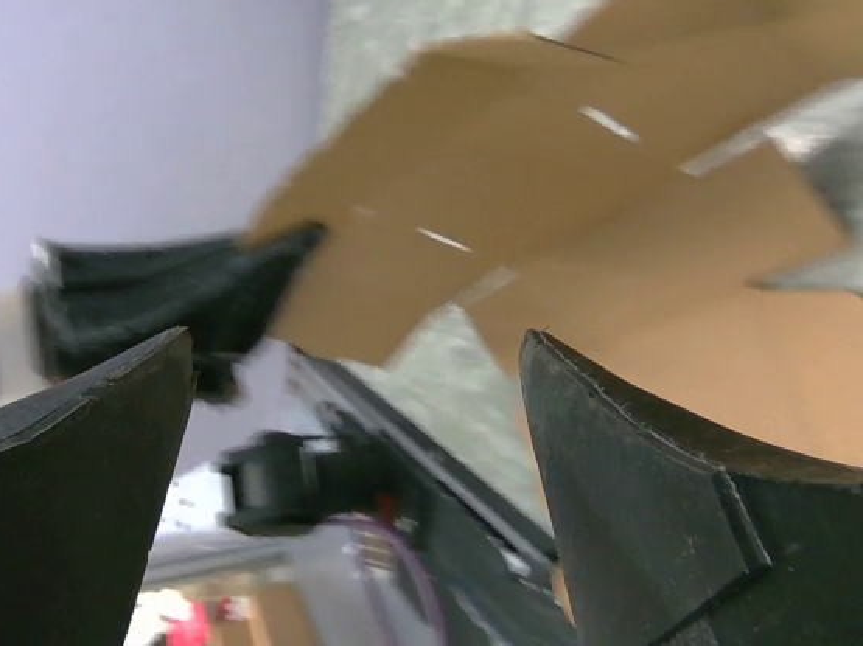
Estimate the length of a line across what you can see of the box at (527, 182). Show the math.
Real span ≈ 21.7 cm
Edges: (286, 182), (806, 182)
Apparent span = 806 - 286 = 520 px
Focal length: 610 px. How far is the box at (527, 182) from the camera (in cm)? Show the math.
Depth = focal length · real span / apparent span = 610 · 21.7 / 520 = 25.5 cm
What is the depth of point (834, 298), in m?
0.243
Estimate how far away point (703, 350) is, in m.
0.294
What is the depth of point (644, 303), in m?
0.314
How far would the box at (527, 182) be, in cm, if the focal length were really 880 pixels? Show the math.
Depth = focal length · real span / apparent span = 880 · 21.7 / 520 = 36.7 cm
